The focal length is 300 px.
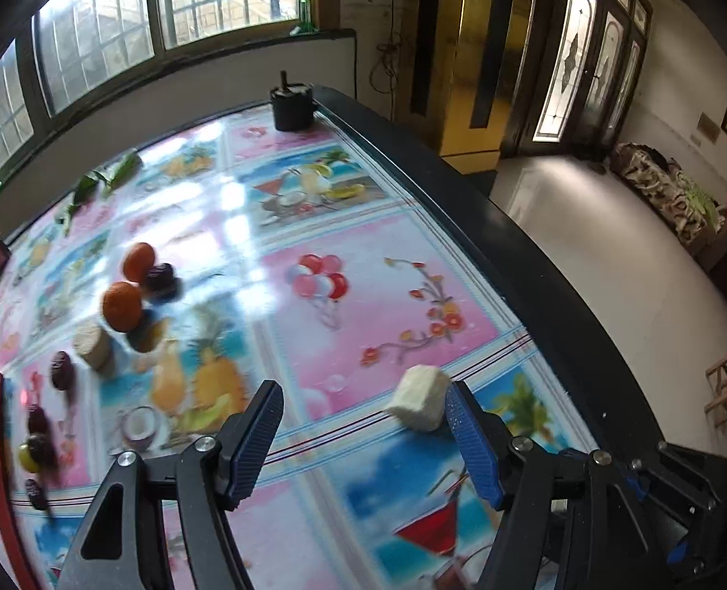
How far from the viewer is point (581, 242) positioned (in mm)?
1393

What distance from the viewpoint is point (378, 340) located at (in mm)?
168

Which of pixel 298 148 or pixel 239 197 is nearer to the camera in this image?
pixel 239 197

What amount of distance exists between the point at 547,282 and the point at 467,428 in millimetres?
159

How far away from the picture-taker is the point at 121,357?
0.155 m

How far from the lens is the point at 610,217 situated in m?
1.603

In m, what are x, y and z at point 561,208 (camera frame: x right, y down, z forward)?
(1.306, -0.587, 1.578)

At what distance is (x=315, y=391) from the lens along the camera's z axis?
150 millimetres

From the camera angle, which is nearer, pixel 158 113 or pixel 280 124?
pixel 280 124

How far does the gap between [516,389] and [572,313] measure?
8.1cm

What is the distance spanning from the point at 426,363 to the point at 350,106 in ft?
1.348

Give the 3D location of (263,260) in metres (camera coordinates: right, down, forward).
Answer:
(-0.072, -0.026, 0.206)

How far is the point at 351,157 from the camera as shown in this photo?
297 mm

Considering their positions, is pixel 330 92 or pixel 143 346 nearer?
pixel 143 346

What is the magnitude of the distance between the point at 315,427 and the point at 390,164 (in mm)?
249

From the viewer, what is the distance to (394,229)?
225 millimetres

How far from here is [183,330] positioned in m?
0.170

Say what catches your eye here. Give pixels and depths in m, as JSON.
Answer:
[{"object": "black cup", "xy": [291, 108], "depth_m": 0.325}, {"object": "pale cut fruit chunk", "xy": [418, 398], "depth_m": 0.123}]
